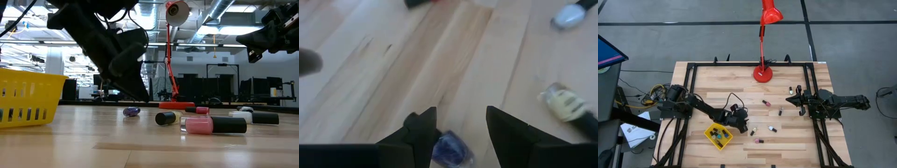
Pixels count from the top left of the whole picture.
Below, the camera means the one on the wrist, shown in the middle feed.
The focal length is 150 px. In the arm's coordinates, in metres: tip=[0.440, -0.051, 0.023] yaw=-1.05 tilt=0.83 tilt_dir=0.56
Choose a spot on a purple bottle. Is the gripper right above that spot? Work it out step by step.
Purple bottle: pixel (451, 149)
Going straight down, the gripper lands at: (462, 123)
Error right in the image ≈ -0.010 m
Error up in the image ≈ -0.023 m
Image right, in the arm's axes = (cos(yaw), sin(yaw)) = (cos(-1.05), sin(-1.05)) = (0.498, -0.867)
Image up, in the arm's axes = (-sin(yaw), cos(yaw)) = (0.867, 0.498)
Move = error right × image right + error up × image up = -0.010 × (0.498, -0.867) + (-0.023) × (0.867, 0.498) = (-0.025, -0.003) m
Goal = tip + move = (0.440, -0.051) + (-0.025, -0.003) = (0.415, -0.054) m
Distance to move = √((-0.025)² + (-0.003)²) = 0.025 m
Lined up (within 0.02 m)? 0.025 ≥ 0.02, so no
